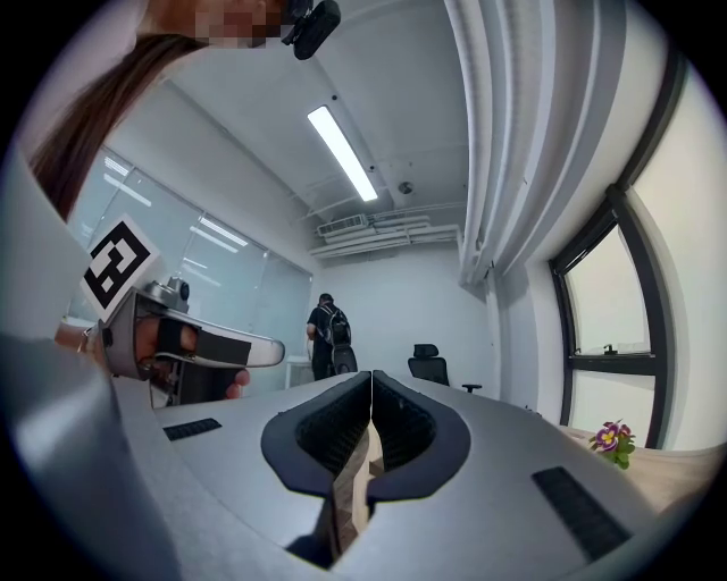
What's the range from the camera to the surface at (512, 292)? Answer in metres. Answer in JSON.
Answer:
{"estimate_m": 1.58}
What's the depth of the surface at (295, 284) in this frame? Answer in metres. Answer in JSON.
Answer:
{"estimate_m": 2.97}
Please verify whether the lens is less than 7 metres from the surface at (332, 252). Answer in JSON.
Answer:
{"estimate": true}
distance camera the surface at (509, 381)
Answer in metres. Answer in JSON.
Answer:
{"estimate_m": 1.52}
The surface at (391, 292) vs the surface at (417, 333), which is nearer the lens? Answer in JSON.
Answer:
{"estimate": "surface at (417, 333)"}
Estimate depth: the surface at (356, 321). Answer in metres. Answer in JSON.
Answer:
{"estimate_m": 2.93}
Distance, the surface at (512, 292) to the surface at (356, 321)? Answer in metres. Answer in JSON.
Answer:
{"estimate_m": 2.33}
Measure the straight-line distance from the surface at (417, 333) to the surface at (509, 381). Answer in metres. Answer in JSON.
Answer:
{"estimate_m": 1.38}
